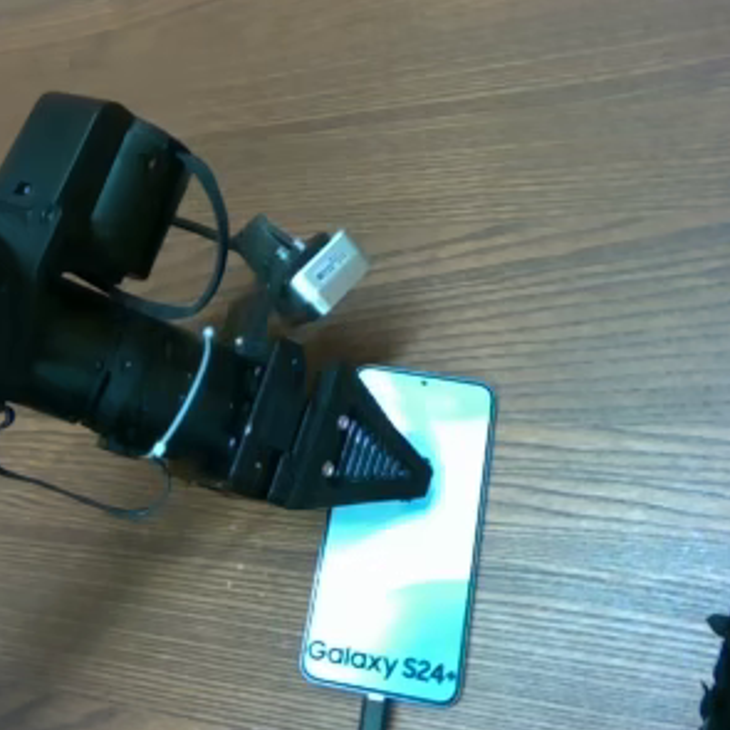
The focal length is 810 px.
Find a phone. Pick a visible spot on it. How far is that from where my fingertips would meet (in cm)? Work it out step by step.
Where the fingertips would meet: at (337, 633), depth ≈ 9.5 cm
Phone: at (399, 553), depth ≈ 40.0 cm
Ahead = object depth − fingertip depth = 40.0 − 9.5 = 30.5 cm
Right of the fingertips ≈ 3.0 cm
Down from the fingertips ≈ 7.2 cm
Distance = √(ahead² + right² + down²) = √(30.5² + 3.0² + 7.2²) = 31.5 cm
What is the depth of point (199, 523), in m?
0.45
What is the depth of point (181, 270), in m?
0.53
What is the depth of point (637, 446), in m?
0.39
